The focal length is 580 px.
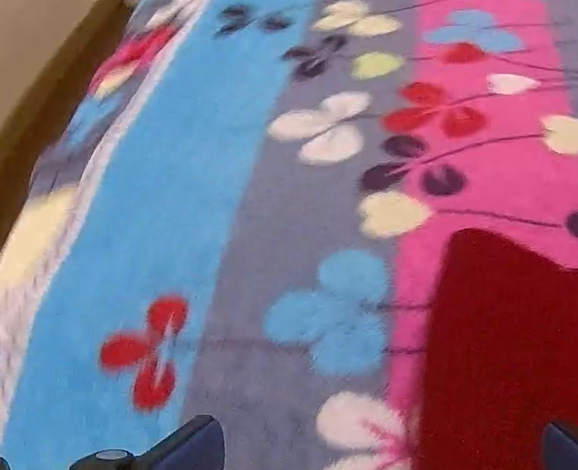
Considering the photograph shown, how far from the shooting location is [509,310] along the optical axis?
0.254m

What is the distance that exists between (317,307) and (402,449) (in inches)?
3.49

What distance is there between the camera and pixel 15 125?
4.553 ft

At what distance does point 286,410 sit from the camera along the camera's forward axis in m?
0.263

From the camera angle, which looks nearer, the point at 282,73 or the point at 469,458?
the point at 469,458

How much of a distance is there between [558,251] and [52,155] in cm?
38.1

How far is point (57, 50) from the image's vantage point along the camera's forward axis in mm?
1539

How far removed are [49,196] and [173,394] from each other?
0.206 m

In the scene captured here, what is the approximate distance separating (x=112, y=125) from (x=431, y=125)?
9.65 inches

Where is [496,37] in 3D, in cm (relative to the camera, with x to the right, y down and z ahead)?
(16.5, -16.6, 43.6)

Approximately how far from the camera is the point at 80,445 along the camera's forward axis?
27.1cm

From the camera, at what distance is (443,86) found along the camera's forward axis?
404mm

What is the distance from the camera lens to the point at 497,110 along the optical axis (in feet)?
1.232

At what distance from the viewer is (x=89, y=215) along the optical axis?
0.380m

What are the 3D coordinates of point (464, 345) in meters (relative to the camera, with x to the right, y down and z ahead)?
(0.079, 0.050, 0.249)

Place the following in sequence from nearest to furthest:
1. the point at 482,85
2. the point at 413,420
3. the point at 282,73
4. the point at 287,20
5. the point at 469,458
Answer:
the point at 469,458, the point at 413,420, the point at 482,85, the point at 282,73, the point at 287,20

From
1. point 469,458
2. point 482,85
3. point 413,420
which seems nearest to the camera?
point 469,458

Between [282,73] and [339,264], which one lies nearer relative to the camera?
[339,264]

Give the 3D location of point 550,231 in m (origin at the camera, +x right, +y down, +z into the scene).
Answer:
(0.145, -0.004, 0.299)

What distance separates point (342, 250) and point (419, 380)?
3.53 inches

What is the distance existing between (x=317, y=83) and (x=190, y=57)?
12.7 cm

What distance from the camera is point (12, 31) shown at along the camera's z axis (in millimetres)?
1355

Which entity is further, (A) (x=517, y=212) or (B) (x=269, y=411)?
(A) (x=517, y=212)
